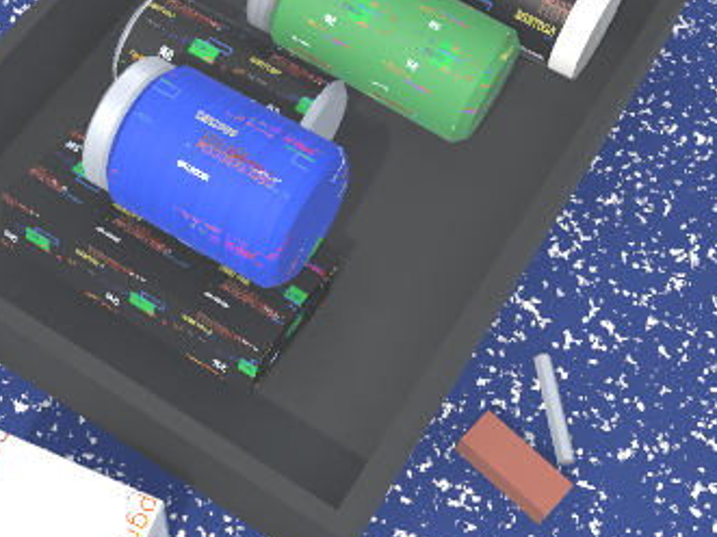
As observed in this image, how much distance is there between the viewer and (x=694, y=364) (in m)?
0.726

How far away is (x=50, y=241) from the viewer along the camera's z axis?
67.2 cm

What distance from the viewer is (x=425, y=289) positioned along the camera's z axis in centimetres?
73.0

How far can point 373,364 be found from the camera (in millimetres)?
707

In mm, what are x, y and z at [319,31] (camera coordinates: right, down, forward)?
(-21, -127, 698)

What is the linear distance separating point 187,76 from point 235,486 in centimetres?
20.0

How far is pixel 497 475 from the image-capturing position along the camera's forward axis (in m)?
0.674

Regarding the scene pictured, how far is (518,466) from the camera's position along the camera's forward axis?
67.3cm

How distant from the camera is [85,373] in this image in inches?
24.18

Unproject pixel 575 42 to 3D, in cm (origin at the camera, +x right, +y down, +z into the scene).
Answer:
(11.8, -12.3, 71.7)

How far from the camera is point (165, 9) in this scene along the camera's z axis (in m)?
0.721
